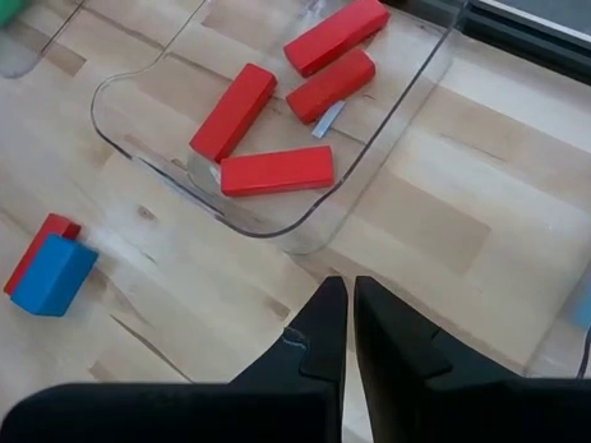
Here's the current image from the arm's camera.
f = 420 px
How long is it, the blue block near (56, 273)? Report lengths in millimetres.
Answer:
62 millimetres.
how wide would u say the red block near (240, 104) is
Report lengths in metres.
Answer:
0.034 metres.
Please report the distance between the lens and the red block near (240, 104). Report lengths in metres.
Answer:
0.349 metres.
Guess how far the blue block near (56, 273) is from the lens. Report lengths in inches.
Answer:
12.7 inches.
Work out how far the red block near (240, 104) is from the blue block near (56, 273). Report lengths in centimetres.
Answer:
20.0 centimetres.
